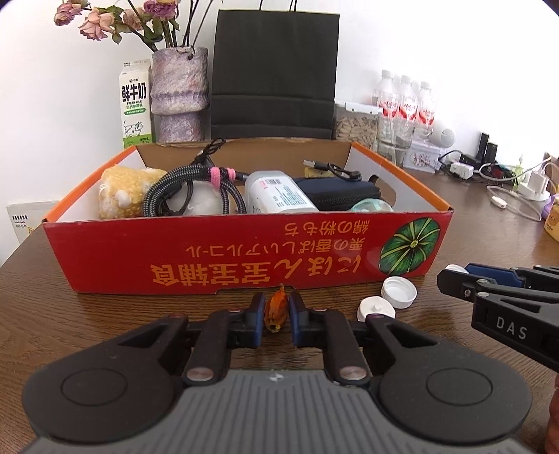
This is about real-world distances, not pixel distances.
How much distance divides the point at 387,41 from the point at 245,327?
73.6cm

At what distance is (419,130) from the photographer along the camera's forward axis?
0.586 metres

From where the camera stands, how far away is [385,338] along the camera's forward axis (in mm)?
74

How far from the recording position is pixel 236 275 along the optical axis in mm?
183

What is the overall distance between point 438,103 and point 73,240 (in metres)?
0.849

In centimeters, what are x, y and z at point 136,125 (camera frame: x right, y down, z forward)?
(-32.6, -25.1, 50.6)

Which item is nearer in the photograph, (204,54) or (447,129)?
(204,54)

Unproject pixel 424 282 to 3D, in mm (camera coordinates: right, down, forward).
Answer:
(139, 46, 217)

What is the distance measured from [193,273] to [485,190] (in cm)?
68.6

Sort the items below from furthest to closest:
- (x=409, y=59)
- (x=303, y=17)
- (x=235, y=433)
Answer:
(x=409, y=59)
(x=303, y=17)
(x=235, y=433)

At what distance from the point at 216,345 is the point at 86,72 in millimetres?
825

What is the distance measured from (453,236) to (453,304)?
139 millimetres

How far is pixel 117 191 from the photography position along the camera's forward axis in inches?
7.37

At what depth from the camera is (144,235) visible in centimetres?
15.3

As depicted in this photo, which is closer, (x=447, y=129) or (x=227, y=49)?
(x=227, y=49)

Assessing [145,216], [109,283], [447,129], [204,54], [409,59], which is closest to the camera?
[109,283]

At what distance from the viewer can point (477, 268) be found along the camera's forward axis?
171 mm

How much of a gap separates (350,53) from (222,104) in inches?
13.82

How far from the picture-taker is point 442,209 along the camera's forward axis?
0.639ft

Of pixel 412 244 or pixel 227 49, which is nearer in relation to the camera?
pixel 412 244

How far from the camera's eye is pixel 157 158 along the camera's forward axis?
0.342m

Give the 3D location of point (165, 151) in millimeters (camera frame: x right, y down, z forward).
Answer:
(-161, -119, 340)

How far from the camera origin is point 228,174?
237mm
